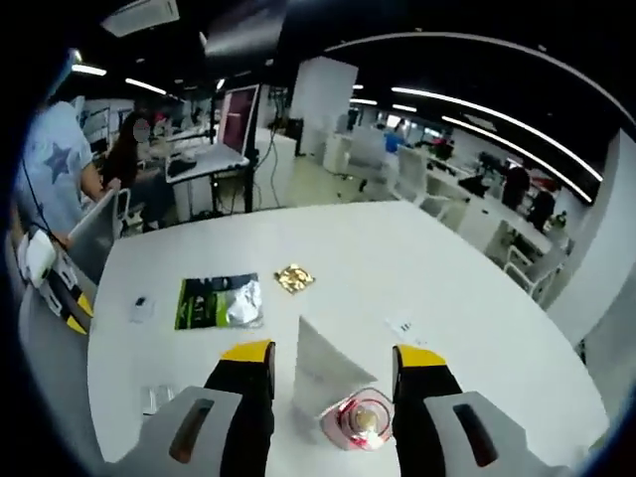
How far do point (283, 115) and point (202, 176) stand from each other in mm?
4277

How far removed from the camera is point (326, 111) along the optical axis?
12.178 feet

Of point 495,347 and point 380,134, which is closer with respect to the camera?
point 495,347

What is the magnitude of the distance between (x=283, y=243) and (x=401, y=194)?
1618mm

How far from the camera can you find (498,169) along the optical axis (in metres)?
3.19

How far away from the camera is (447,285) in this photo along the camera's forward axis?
1.585 ft

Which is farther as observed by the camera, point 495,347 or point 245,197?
point 245,197

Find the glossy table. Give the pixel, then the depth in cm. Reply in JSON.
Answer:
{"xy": [417, 278], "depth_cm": 48.3}

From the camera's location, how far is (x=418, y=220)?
79.2 centimetres

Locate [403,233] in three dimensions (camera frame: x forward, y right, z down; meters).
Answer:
(0.664, 0.239, -0.053)

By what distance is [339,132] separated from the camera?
10.748 ft

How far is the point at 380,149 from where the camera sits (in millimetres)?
2377

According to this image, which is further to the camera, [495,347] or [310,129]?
[310,129]

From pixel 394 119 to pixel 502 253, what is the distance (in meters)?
4.02

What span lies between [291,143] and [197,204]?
104.8cm

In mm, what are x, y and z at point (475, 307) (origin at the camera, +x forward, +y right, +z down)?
(432, 368, 150)

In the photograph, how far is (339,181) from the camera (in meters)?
3.16

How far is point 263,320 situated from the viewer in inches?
12.33

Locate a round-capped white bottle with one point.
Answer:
(346, 402)
